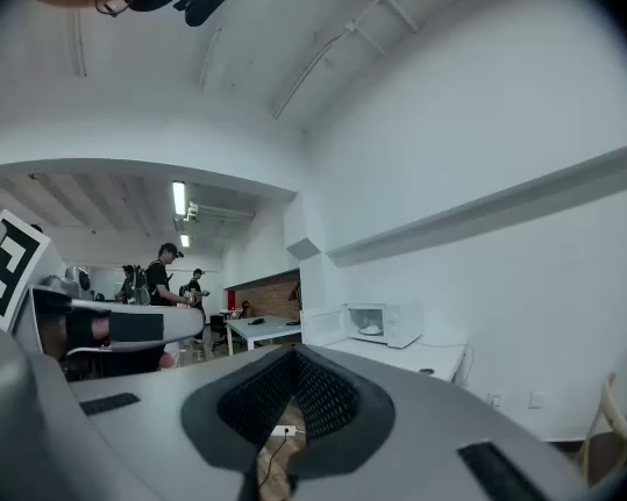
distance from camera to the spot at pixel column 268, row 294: 306.6 centimetres
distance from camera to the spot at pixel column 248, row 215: 358.4 centimetres
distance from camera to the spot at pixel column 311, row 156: 195.0 centimetres
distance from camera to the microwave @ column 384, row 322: 97.0 centimetres
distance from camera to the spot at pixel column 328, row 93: 157.7 centimetres
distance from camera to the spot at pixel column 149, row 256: 464.4 centimetres
